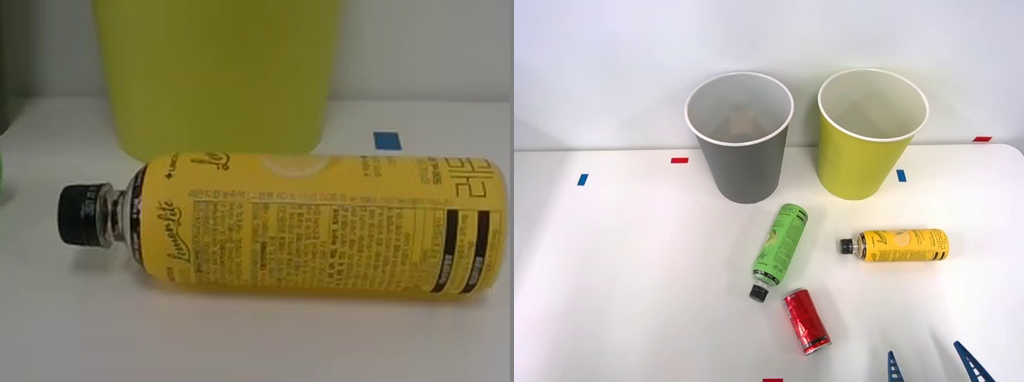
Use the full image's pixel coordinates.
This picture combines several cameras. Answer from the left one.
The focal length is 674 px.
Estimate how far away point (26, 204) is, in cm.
42.3
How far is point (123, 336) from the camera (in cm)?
30.5
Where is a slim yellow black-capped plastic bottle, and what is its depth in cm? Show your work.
Position in the image: (312, 221)
Edges: (58, 217), (507, 230)
Apparent span = sqrt((507 - 58)**2 + (230 - 217)**2) = 449 px
Real span ~ 20.5 cm
Distance from the camera = focal length * real span / apparent span = 674 * 20.5 / 449 = 30.8 cm
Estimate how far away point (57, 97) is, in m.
0.622
